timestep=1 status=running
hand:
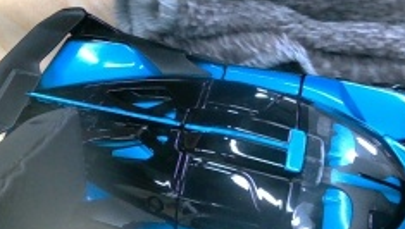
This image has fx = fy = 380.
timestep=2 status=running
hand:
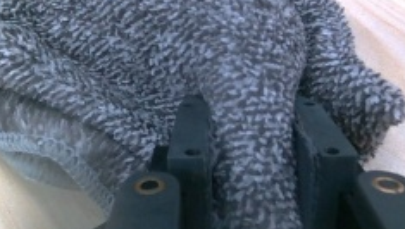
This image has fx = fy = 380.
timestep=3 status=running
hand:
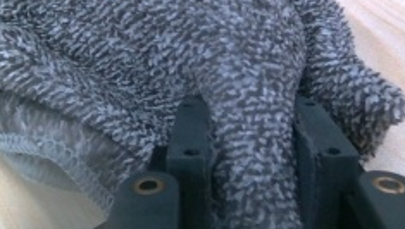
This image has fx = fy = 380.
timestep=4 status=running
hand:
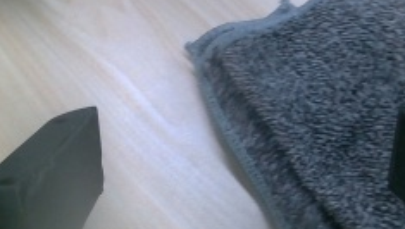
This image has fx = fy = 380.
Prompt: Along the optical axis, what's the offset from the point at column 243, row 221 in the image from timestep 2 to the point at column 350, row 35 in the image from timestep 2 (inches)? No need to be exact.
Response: 1 inch

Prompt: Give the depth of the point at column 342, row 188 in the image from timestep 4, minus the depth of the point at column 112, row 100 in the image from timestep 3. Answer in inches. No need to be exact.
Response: 2 inches

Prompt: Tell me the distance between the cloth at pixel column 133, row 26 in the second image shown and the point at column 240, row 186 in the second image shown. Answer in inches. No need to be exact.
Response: 2 inches

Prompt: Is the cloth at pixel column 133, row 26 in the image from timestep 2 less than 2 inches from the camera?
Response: No

